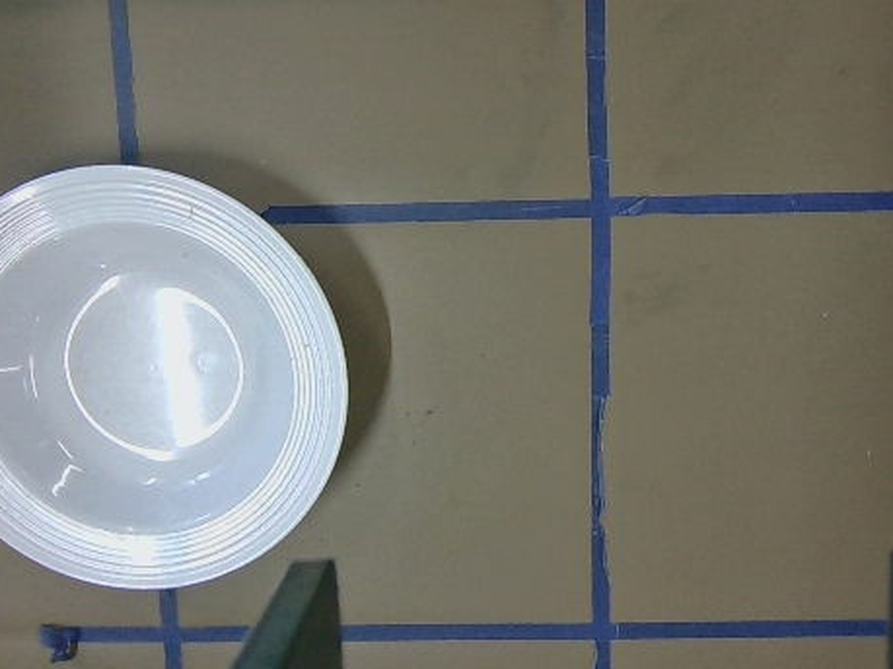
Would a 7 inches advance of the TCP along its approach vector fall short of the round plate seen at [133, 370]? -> Yes
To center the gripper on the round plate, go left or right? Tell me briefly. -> Left, judging by the image.
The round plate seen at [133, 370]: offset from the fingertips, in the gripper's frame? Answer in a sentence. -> The gripper should go 9.2 inches left, 1.7 inches down and 12.7 inches forward.
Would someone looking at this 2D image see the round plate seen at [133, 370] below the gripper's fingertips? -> No.
